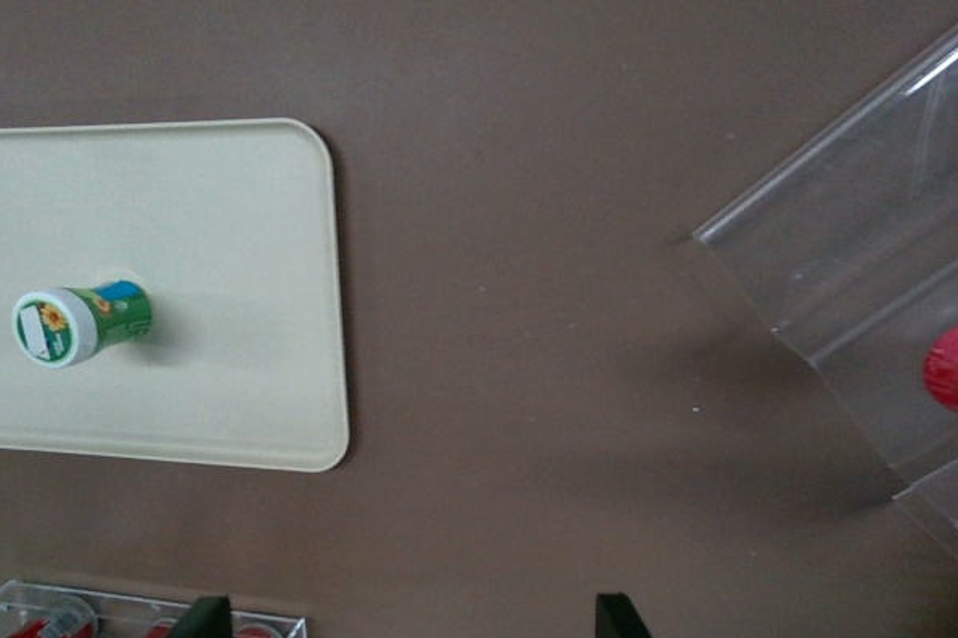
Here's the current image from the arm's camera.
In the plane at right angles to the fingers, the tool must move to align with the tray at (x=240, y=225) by 154 mm to the left and 133 mm up.
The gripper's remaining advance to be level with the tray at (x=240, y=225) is 326 mm.
